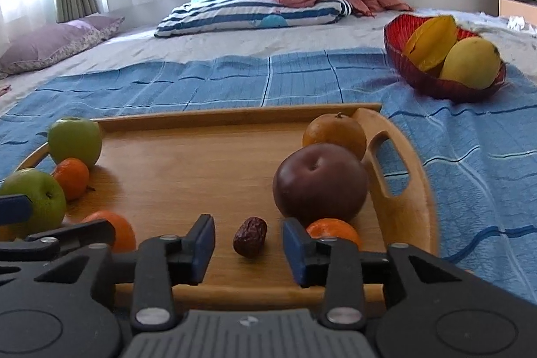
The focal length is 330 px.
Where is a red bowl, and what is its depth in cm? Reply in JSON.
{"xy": [443, 83], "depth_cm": 39.5}
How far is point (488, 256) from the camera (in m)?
0.161
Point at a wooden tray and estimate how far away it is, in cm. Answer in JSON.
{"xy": [210, 145], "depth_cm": 34.3}
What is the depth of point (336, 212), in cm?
19.7
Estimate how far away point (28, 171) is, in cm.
21.6
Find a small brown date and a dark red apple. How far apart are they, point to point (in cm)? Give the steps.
Small brown date: pixel (250, 236), depth ≈ 19.7 cm
Dark red apple: pixel (320, 183), depth ≈ 20.0 cm
Difference in the image plane ≈ 5.4 cm
Depth difference = 20.0 - 19.7 = 0.3 cm
Straight-line distance = √(difference in the image plane² + depth difference²) = √(5.4² + 0.3²) = 5.4 cm
